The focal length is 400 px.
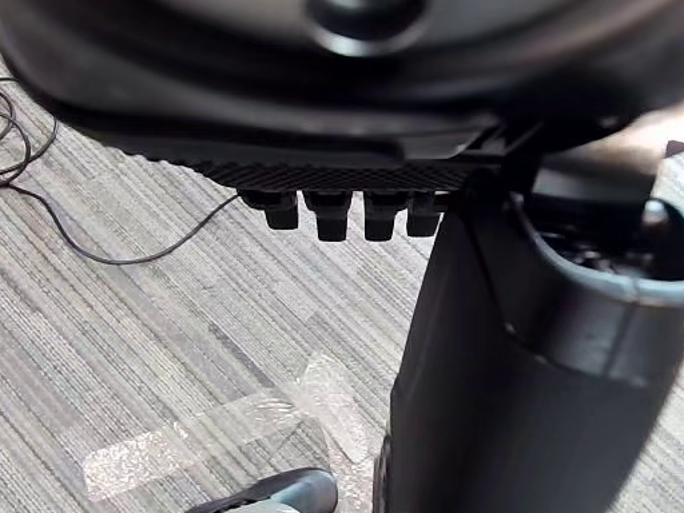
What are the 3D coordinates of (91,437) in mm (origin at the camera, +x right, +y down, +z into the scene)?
(-335, 243, 541)

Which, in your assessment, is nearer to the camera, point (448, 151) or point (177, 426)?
point (448, 151)

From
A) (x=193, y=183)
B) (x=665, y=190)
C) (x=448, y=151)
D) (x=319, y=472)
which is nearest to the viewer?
(x=448, y=151)

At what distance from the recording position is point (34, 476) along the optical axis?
20.48 inches

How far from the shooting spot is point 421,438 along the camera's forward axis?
0.223 feet

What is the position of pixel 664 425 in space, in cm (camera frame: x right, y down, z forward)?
(54.5, 28.6, 64.2)

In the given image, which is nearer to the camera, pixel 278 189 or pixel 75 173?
pixel 278 189

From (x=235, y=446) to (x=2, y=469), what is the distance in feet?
0.957

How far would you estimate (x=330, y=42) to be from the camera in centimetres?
4.6

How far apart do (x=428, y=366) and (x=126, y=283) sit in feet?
2.078

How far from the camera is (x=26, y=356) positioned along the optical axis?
0.560 metres

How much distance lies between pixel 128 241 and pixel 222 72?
65.5cm

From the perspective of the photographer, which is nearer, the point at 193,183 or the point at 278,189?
the point at 278,189

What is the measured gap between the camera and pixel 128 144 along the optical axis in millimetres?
58

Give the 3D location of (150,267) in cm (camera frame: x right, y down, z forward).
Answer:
(-28.9, 1.8, 61.5)

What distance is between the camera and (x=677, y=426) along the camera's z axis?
647 mm

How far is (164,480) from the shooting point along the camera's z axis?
536 mm

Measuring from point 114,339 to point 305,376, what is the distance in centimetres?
27.7

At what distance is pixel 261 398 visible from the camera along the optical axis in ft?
1.897

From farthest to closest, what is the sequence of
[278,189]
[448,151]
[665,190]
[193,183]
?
1. [665,190]
2. [193,183]
3. [278,189]
4. [448,151]

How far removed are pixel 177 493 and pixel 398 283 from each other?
43.6 cm

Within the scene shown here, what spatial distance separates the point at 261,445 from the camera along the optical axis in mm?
560

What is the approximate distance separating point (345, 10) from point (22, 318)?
70.3cm
